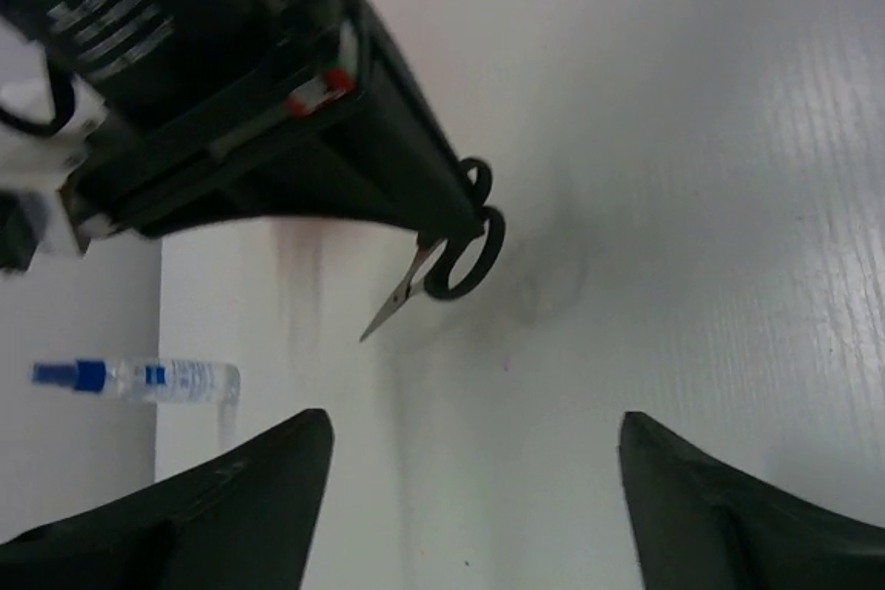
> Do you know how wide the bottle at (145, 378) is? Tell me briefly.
Somewhere near 3.0 cm.
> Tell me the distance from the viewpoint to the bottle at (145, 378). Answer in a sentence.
I'd estimate 40.9 cm.
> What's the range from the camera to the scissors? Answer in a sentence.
That's 24.6 cm.
